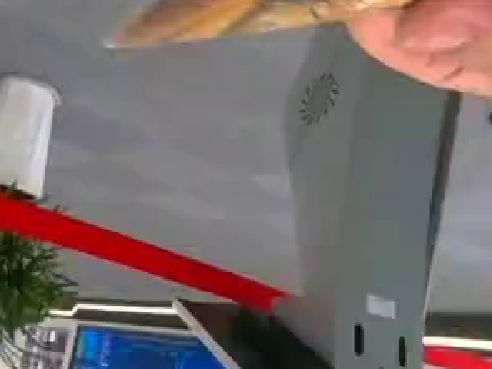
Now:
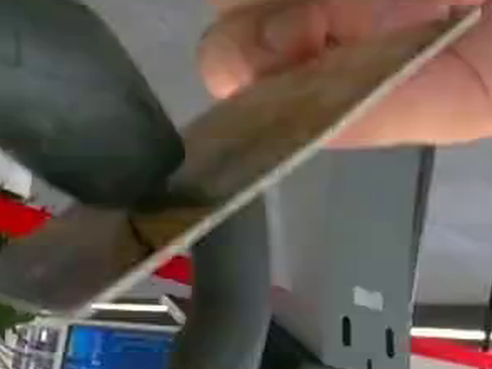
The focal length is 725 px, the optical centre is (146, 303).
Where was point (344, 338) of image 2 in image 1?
[356, 346]
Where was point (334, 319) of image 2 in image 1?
[346, 327]
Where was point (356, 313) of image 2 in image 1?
[368, 321]
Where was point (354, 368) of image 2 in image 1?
out of view
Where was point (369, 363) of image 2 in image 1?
out of view
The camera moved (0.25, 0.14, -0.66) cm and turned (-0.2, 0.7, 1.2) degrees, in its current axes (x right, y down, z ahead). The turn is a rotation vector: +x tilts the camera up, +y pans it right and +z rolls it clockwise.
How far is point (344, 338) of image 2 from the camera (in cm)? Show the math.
Same point in image 1: (356, 346)
Lens distortion: small
Without the rotation = (356, 346) rotated by (0.2, -0.7, -1.2) degrees = (347, 339)
Disparity in x = 347 - 344 = 3 px, too small to triangulate
Depth ≈ 113.0 cm
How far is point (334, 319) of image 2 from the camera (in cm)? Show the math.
Same point in image 1: (346, 327)
Lens distortion: small
Without the rotation = (346, 327) rotated by (0.2, -0.7, -1.2) degrees = (337, 320)
Disparity in x = 337 - 334 = 3 px, too small to triangulate
Depth ≈ 112.7 cm
